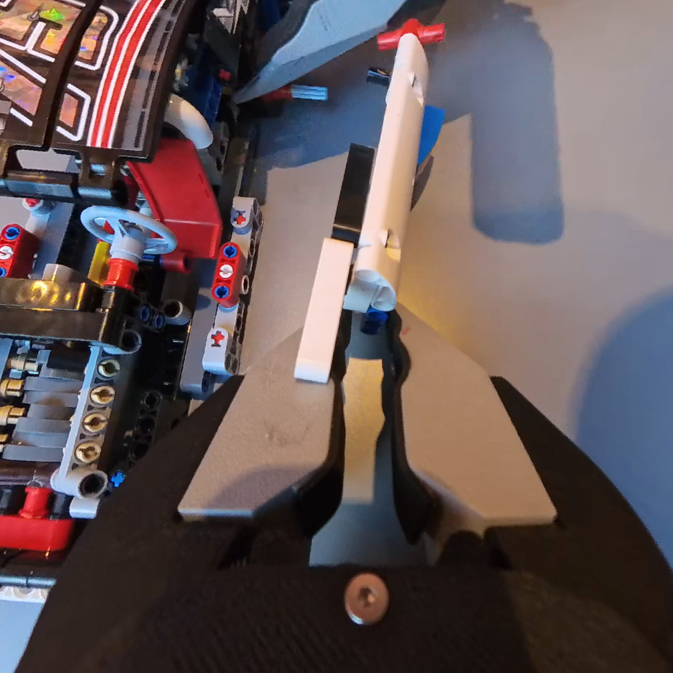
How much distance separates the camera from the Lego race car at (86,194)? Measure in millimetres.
99
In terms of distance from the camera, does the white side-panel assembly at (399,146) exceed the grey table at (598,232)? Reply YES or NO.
NO.
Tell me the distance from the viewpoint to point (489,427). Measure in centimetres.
7.7
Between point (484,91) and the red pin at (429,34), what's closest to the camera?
red pin at (429,34)
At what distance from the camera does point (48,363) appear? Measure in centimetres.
11.1
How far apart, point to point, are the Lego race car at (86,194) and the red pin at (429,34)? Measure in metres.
0.126
